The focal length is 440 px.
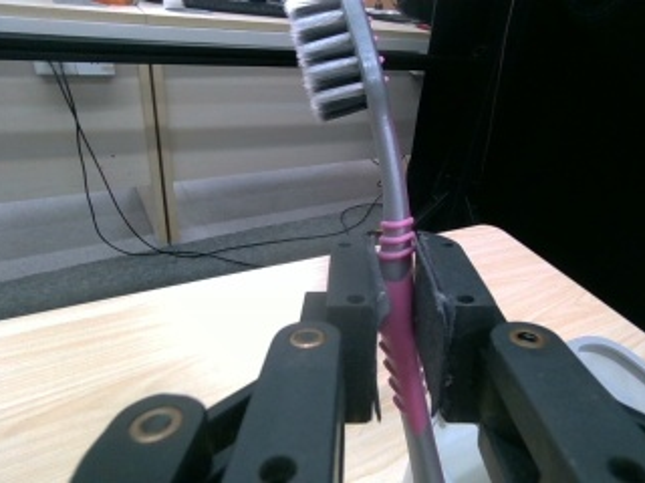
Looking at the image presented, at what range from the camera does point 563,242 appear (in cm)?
127.4

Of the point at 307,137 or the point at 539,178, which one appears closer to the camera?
the point at 539,178

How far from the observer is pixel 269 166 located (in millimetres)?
1643

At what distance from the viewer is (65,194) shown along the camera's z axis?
129.9 cm

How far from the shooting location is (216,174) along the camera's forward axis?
155.2 centimetres

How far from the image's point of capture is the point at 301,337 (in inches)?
2.87

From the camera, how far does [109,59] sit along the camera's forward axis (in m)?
0.846

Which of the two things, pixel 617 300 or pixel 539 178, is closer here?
pixel 617 300

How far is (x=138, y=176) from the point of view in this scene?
139.2 cm

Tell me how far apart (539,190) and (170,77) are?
1.157m

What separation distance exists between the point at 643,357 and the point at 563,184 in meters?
0.958

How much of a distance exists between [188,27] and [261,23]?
213 millimetres

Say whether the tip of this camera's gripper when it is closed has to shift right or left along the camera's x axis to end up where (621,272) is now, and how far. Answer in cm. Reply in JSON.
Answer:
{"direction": "right", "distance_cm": 79.5}

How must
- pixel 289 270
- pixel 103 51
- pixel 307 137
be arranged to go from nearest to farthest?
1. pixel 289 270
2. pixel 103 51
3. pixel 307 137

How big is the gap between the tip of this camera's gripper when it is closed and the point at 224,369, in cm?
27.0

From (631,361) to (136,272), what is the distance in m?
1.481

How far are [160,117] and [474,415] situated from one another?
4.656ft

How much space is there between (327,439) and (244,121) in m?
1.521

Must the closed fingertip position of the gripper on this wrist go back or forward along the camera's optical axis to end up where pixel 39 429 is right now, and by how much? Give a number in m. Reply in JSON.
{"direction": "forward", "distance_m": 0.180}

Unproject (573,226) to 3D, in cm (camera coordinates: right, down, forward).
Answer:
(73.6, -4.4, 123.1)

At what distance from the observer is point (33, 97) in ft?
3.707

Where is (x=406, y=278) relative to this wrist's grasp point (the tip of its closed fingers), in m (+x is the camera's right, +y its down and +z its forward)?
(0.001, 0.002, -0.016)

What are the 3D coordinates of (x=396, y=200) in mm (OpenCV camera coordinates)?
(16, -9, 94)

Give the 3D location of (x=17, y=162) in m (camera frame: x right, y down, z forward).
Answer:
(-0.804, -0.211, 1.195)

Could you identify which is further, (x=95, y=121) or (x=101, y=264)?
(x=101, y=264)

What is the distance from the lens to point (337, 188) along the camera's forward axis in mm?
2100

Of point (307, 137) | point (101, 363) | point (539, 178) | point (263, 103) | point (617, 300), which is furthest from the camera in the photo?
point (307, 137)
